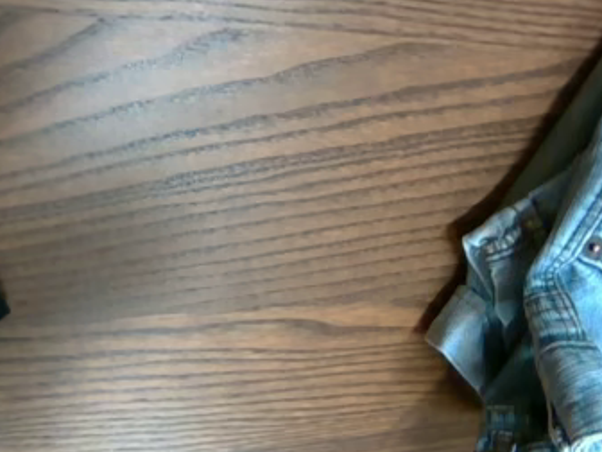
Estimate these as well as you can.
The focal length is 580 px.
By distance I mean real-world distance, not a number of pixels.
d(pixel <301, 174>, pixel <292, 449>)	137 mm.
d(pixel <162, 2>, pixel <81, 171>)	71 mm.
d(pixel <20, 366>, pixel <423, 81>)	214 mm.
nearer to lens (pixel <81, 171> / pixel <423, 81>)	Pixel <81, 171>.
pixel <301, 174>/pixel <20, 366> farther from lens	Pixel <301, 174>.
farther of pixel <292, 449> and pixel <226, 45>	Pixel <292, 449>.
